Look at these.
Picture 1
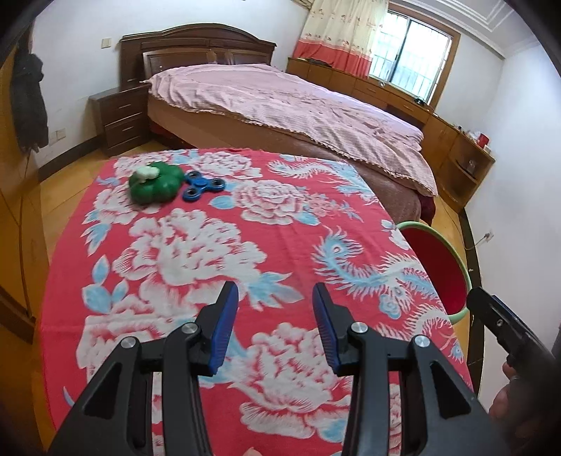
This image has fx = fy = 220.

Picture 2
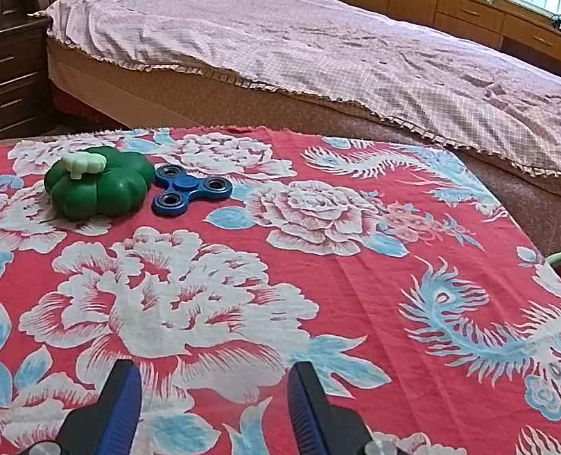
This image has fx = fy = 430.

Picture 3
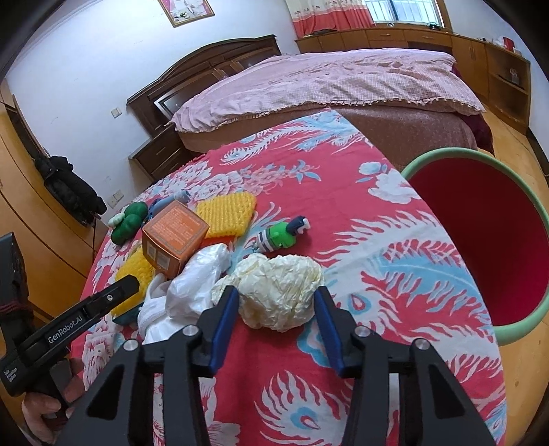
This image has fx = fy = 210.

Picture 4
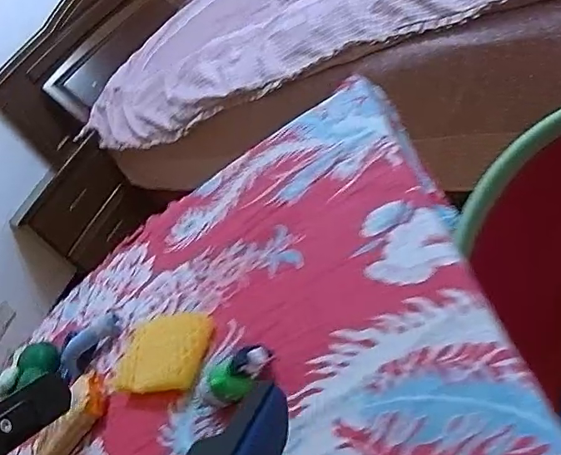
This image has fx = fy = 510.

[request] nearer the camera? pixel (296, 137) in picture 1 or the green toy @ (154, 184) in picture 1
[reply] green toy @ (154, 184) in picture 1
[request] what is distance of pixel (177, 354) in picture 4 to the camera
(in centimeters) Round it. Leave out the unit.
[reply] 30
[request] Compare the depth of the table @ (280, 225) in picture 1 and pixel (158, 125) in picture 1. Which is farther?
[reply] pixel (158, 125) in picture 1
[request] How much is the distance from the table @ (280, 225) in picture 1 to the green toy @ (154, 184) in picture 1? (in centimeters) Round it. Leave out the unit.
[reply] 20
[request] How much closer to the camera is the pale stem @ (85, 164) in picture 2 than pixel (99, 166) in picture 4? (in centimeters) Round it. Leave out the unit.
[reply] 156
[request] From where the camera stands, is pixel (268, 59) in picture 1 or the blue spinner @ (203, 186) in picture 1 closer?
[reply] blue spinner @ (203, 186) in picture 1
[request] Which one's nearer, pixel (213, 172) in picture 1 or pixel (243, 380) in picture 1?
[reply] pixel (243, 380) in picture 1
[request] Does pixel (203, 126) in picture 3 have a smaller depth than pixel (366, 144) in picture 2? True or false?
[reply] False
